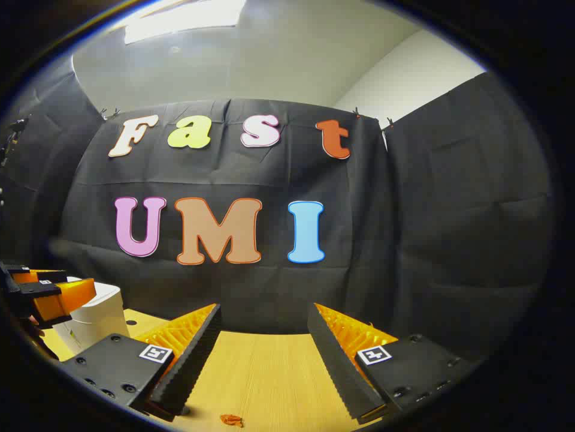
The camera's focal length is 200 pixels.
Query: Estimate the camera's range to the spot at pixel <126, 133>. Round it.
Result: 73 centimetres.
Query: Judge whether the spot at pixel <303, 330> lies more than 200 centimetres away from the camera. Answer yes or no.
Result: No.
Query: 200 centimetres: is the spot at pixel <276, 125> farther than that from the camera? Answer yes or no.
Result: No.
